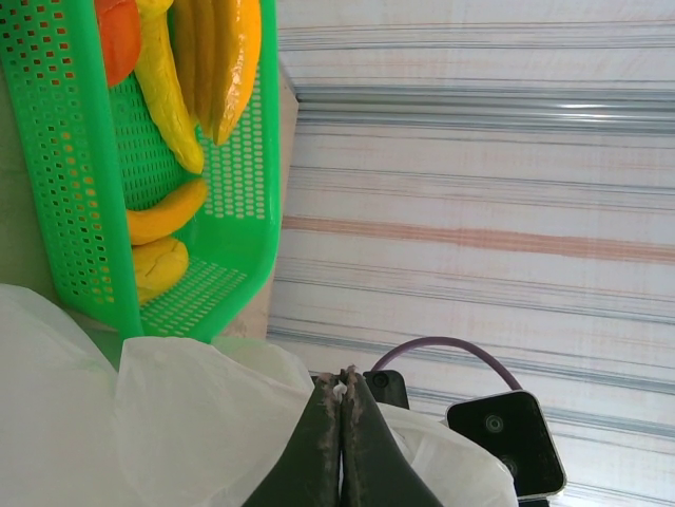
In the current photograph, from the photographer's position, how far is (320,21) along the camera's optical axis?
63.3 centimetres

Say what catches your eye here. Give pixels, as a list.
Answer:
- green mesh basket (74,190)

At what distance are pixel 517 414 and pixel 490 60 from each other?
2.142ft

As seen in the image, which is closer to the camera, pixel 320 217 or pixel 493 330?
pixel 493 330

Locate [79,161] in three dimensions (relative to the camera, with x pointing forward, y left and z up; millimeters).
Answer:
(240, 149, 53)

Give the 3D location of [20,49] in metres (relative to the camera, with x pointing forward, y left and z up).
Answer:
(0.235, 0.181, 0.116)

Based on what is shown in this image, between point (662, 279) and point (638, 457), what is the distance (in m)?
0.30

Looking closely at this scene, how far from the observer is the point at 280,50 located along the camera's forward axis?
0.71 metres

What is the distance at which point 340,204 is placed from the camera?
0.83 meters

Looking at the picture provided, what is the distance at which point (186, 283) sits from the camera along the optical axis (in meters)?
0.41

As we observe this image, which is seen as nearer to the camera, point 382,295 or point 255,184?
point 255,184

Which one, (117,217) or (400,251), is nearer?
(117,217)

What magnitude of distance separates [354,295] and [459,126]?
389 mm

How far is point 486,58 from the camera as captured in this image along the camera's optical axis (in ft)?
2.21

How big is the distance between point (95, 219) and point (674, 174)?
35.05 inches

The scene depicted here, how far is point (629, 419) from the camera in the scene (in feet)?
2.25

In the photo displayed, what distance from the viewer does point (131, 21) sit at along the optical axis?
26.1 cm

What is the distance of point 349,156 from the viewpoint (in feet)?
2.76
